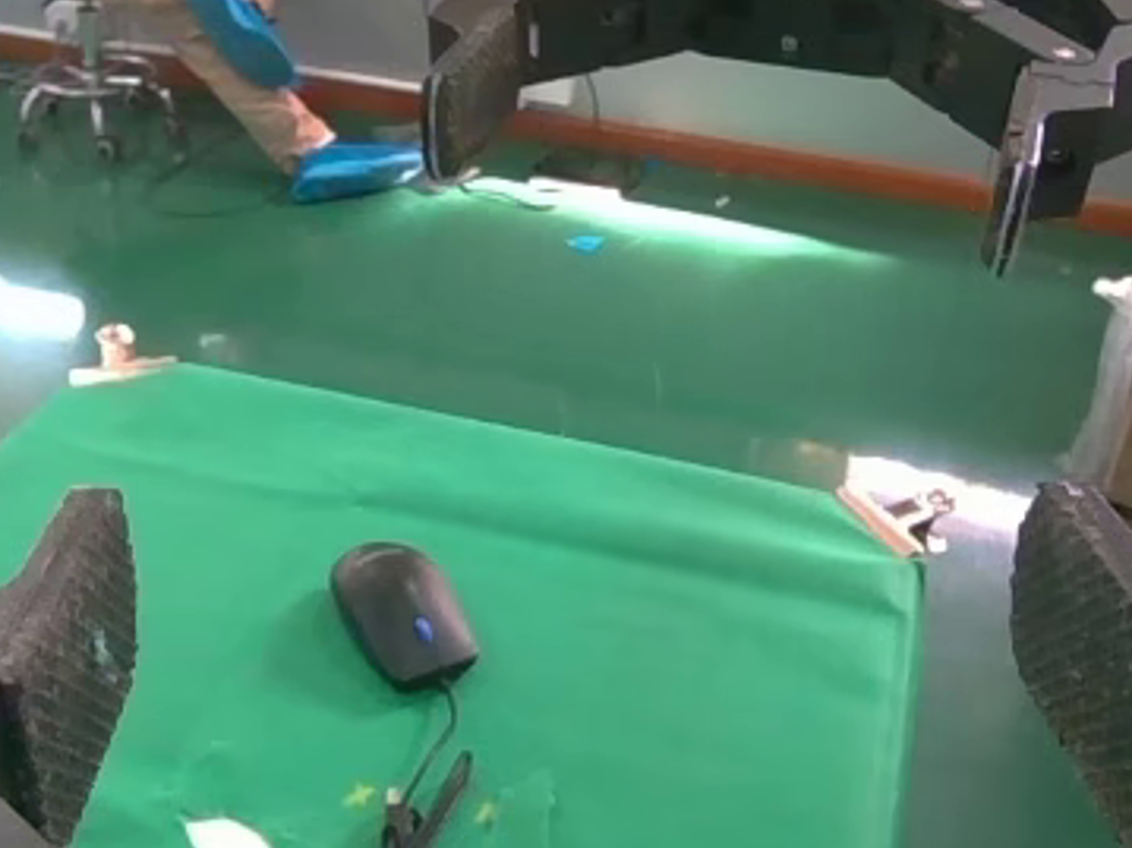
How wide must the gripper open to fit around the mouse at [408, 616] (millimetres)?
Answer: 58mm
